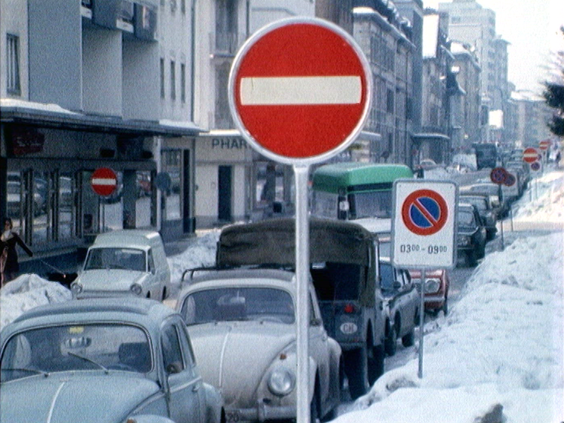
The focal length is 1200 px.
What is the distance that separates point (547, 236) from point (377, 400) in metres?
21.7

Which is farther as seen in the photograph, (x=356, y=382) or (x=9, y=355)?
(x=356, y=382)

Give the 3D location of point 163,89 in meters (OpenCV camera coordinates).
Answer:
(-4.19, -4.29, 42.12)

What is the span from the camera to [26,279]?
22.6 meters

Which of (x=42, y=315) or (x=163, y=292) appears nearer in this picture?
(x=42, y=315)

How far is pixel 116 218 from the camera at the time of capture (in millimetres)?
37719

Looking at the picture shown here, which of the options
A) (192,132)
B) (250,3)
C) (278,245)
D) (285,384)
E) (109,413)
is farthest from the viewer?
(250,3)

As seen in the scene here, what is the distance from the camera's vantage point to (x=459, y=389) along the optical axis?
9812 mm

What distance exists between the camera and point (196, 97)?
49656 millimetres

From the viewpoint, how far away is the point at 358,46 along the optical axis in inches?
171

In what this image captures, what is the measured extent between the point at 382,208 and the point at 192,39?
14142 millimetres

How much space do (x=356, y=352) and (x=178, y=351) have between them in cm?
627

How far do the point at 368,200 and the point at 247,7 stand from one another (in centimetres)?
2132

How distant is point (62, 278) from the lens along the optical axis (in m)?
25.8

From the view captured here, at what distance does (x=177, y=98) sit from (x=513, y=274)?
79.4 feet

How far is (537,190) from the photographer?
68.8 meters

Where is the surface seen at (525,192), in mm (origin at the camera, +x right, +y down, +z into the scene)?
(16149, -1227, 79312)

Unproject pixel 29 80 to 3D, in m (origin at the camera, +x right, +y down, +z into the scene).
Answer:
(-5.90, -3.07, 27.95)

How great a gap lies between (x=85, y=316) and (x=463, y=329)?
8.19 metres

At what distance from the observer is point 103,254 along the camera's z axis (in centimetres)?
2391

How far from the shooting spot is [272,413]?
992cm

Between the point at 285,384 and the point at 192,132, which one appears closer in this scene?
the point at 285,384

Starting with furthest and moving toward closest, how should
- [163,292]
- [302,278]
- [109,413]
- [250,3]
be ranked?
[250,3]
[163,292]
[109,413]
[302,278]
